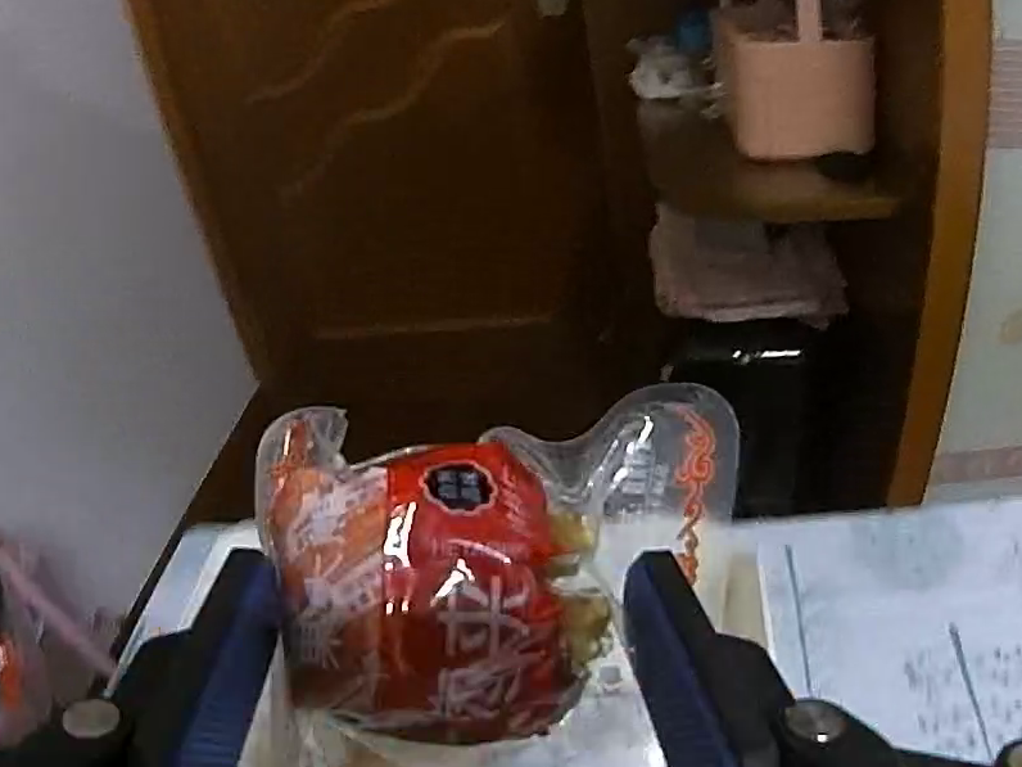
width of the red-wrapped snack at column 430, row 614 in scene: 5.2 cm.
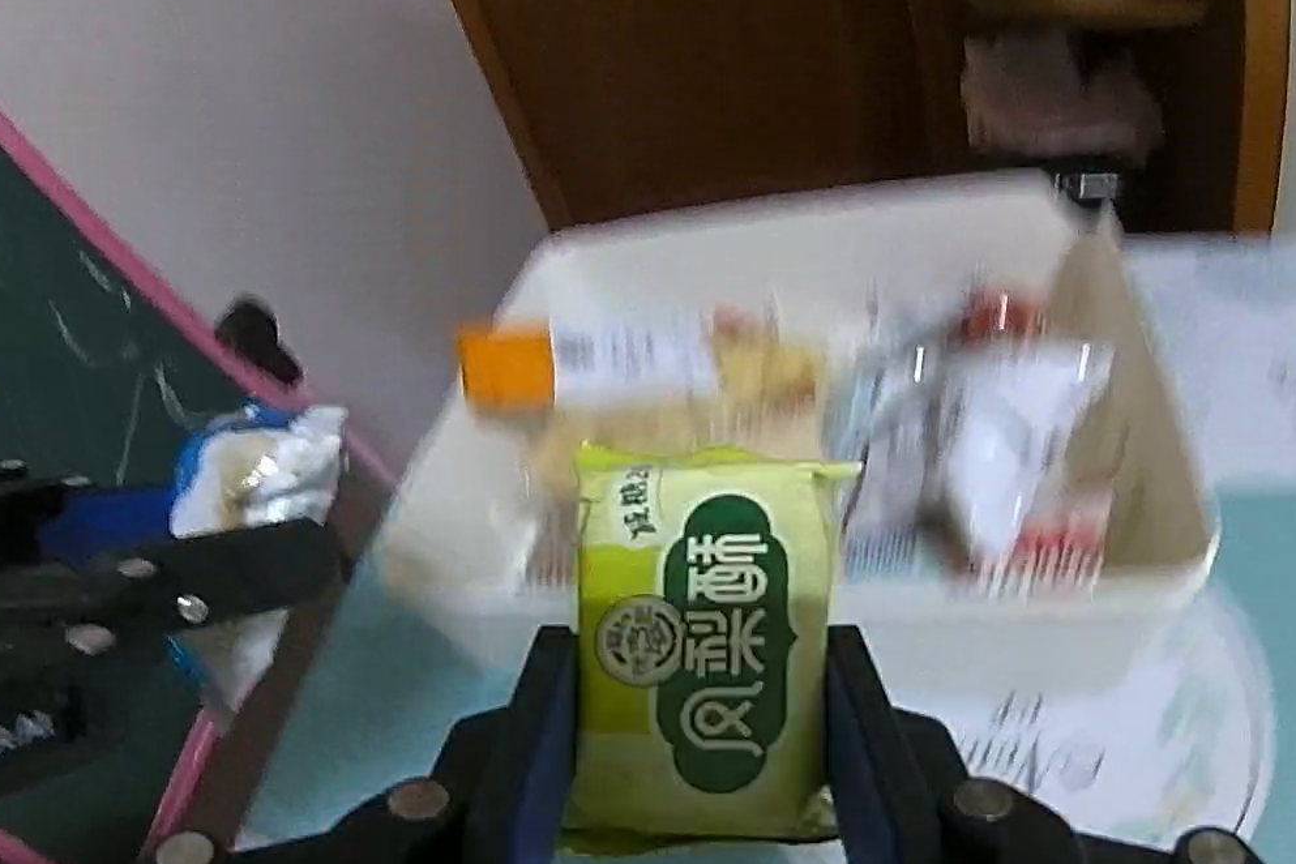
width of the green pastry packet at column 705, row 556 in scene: 3.5 cm.
